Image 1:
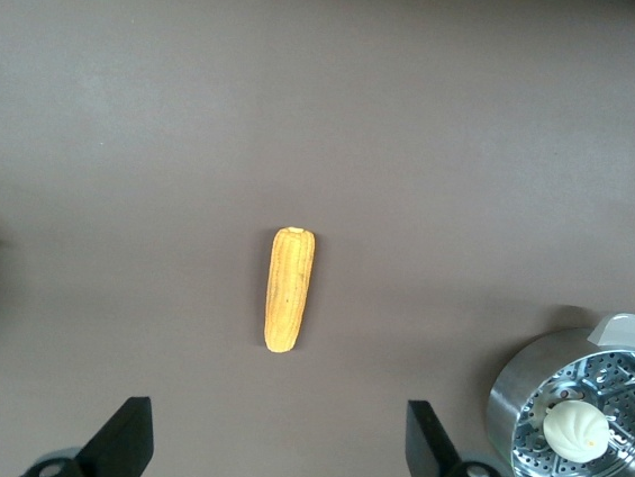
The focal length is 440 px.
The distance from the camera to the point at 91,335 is 0.558 m.
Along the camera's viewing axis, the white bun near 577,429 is 0.553 m out.
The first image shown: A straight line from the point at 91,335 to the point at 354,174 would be 0.399 m long.
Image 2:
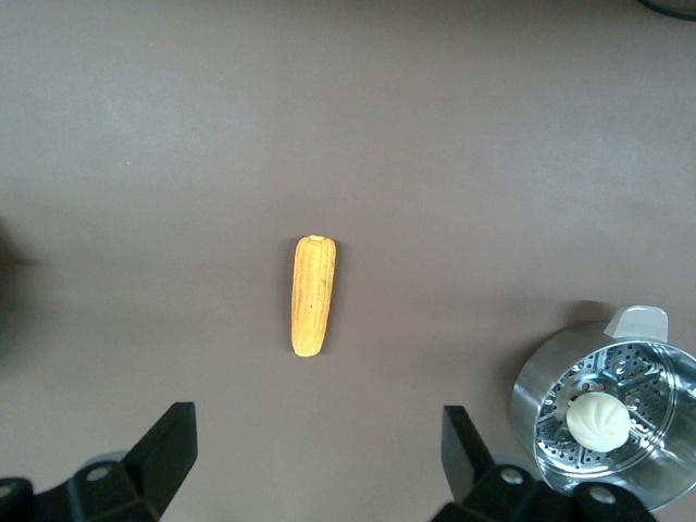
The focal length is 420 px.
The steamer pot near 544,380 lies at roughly 0.525 m from the camera.
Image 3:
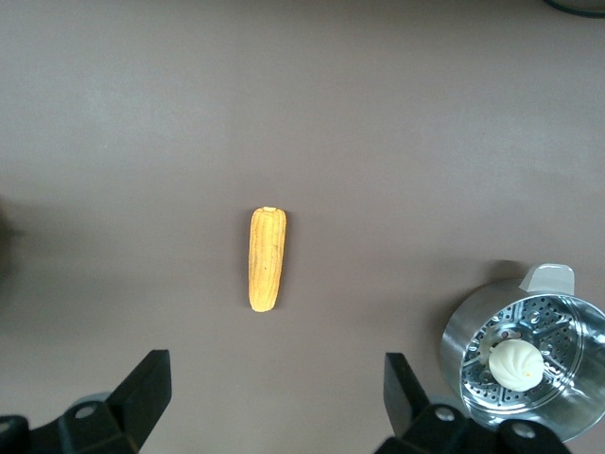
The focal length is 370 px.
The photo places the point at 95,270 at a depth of 0.563 m.
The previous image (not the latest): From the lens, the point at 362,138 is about 0.530 m away.
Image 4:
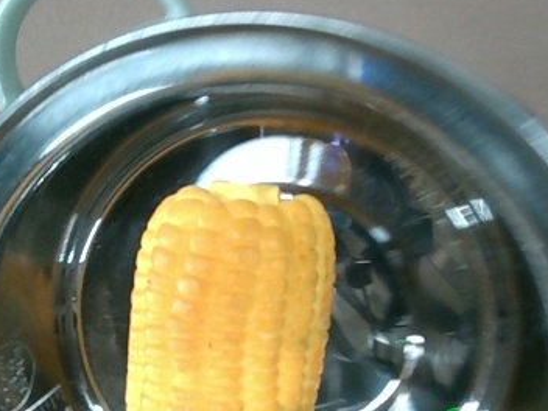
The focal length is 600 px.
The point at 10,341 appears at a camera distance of 0.195 m.
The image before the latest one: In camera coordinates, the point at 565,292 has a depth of 0.520 m.
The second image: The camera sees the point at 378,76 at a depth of 0.518 m.
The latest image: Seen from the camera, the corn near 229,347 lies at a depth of 0.142 m.
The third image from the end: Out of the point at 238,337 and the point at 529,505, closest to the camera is the point at 529,505.
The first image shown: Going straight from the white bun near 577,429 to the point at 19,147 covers 0.786 m.
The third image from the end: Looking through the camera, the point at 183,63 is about 0.512 m away.
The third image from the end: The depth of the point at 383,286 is 0.561 m.
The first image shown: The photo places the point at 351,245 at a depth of 0.552 m.
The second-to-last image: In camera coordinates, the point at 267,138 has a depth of 0.536 m.
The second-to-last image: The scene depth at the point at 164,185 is 0.545 m.
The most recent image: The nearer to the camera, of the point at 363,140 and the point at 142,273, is the point at 142,273.
